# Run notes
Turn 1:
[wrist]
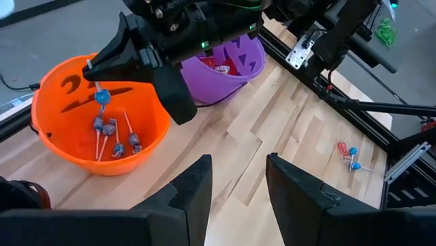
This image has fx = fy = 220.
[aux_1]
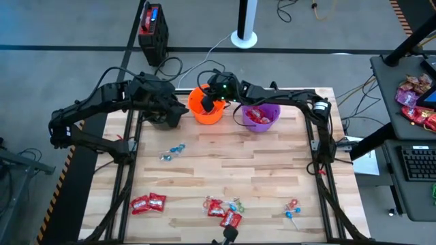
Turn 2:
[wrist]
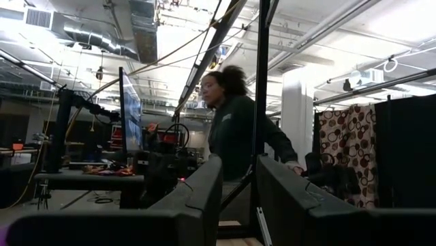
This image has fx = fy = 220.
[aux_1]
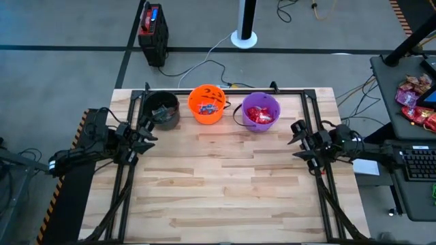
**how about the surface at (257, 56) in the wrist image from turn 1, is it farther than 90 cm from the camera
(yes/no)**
no

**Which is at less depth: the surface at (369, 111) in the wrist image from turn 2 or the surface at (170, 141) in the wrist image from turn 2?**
the surface at (170, 141) in the wrist image from turn 2

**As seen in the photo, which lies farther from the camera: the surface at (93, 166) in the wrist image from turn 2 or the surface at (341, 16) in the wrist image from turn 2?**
the surface at (341, 16) in the wrist image from turn 2

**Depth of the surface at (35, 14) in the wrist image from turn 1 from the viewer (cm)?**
approximately 138.8 cm

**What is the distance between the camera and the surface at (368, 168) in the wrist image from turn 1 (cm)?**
approximately 63.2 cm

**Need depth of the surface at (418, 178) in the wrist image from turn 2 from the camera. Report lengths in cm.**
approximately 194.8 cm

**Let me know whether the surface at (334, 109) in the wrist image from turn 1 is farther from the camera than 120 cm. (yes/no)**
no

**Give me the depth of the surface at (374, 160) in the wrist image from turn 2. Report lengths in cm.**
approximately 226.4 cm

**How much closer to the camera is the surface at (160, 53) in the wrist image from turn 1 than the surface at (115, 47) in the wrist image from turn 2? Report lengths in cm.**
281.5 cm

